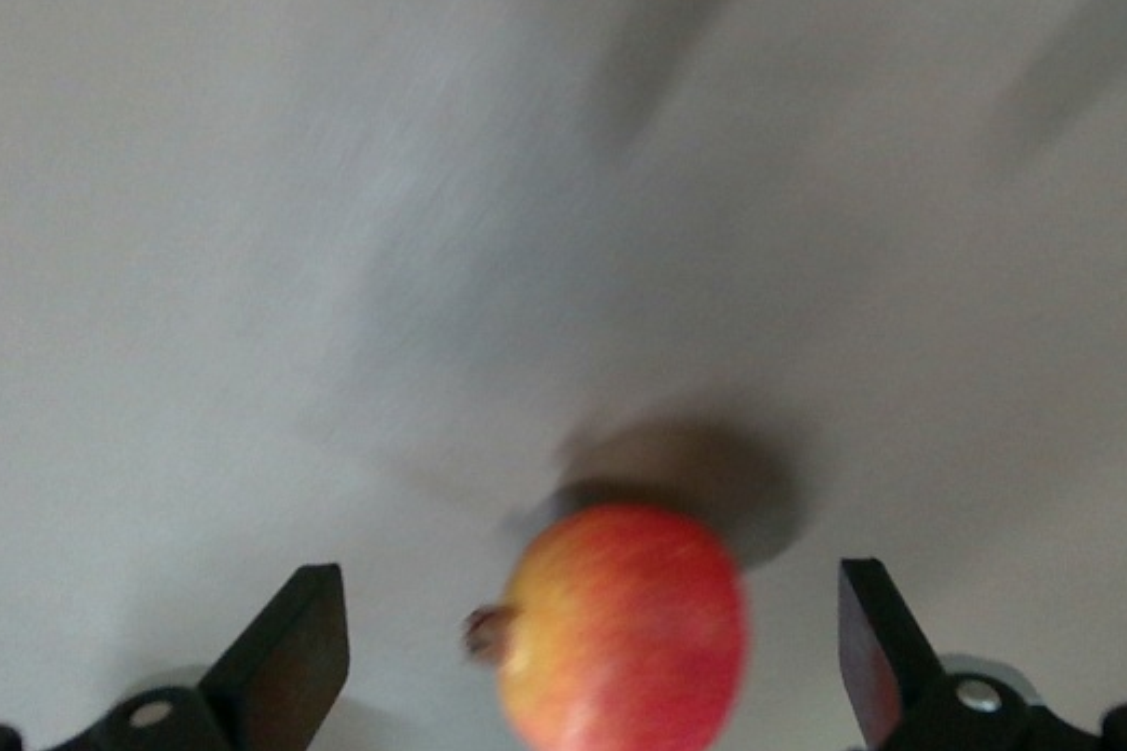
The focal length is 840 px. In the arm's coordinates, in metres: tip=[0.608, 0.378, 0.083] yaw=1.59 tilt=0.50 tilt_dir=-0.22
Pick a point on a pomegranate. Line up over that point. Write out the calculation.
Pomegranate: at (616, 635)
Where the gripper would land: (643, 318)
Gap right in the picture ≈ -0.002 m
Gap up in the picture ≈ -0.066 m
Picture right, in the arm's axes = (cos(yaw), sin(yaw)) = (cos(1.59), sin(1.59)) = (-0.019, 1.000)
Picture up, in the arm's axes = (-sin(yaw), cos(yaw)) = (-1.000, -0.019)
Move = gap right * picture right + gap up * picture up = -0.002 * (-0.019, 1.000) + (-0.066) * (-1.000, -0.019) = (0.066, -0.001) m
Target = tip + move = (0.608, 0.378) + (0.066, -0.001) = (0.674, 0.377) m
Length of the move = sqrt(0.066^2 + (-0.001)^2) = 0.066 m
Lined up before the move (within 0.02 m)? 0.066 >= 0.02, so no
